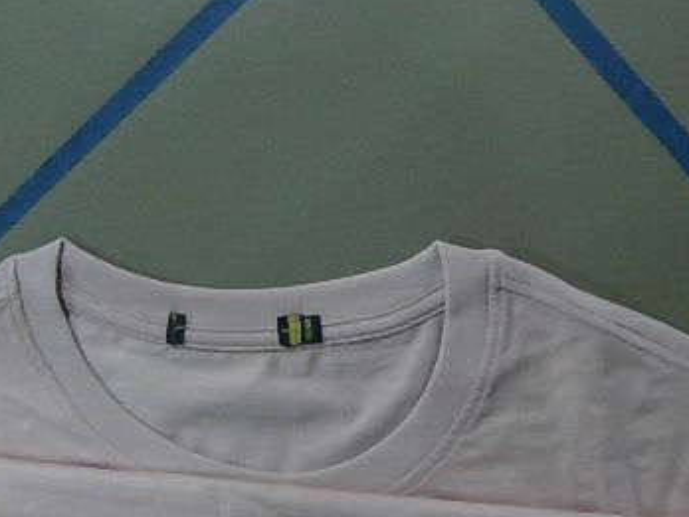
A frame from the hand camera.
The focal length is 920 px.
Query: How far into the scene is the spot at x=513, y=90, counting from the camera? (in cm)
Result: Approximately 34.0 cm.
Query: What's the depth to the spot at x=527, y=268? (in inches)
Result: 13.4 in.
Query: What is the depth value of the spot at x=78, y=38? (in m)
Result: 0.369 m.
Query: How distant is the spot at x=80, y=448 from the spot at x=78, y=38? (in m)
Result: Somewhere around 0.166 m.
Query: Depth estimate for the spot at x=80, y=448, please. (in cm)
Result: It's 37.7 cm away.
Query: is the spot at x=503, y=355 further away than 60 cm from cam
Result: No
